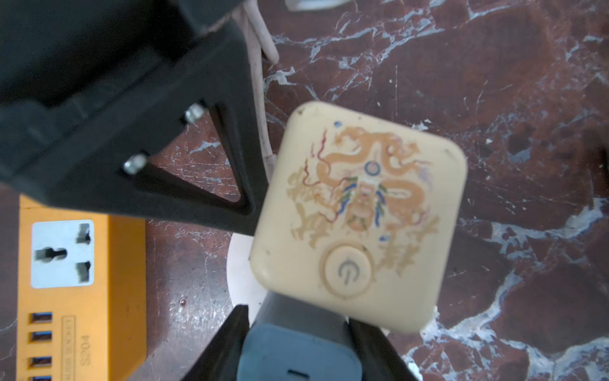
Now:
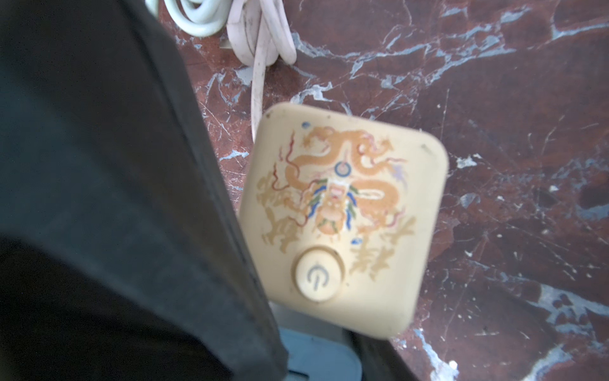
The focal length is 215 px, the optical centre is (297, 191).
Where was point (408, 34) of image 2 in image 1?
[356, 20]
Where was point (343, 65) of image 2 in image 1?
[303, 51]
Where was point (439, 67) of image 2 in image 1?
[386, 47]
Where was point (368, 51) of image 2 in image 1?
[323, 36]
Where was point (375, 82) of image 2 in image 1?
[333, 64]
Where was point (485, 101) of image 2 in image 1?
[427, 74]
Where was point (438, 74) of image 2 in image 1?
[386, 53]
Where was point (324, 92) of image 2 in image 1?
[288, 77]
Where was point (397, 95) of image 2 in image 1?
[354, 74]
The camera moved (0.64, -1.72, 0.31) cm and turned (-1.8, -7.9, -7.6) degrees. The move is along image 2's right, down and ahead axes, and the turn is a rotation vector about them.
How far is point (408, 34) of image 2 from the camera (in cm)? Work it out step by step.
In image 1: (356, 20)
Lens distortion: small, but non-square pixels can throw off triangulation
Depth by eye ≈ 14.5 cm
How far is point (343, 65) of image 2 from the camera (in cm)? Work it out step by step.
In image 1: (303, 51)
Lens distortion: small, but non-square pixels can throw off triangulation
Depth by eye ≈ 14.9 cm
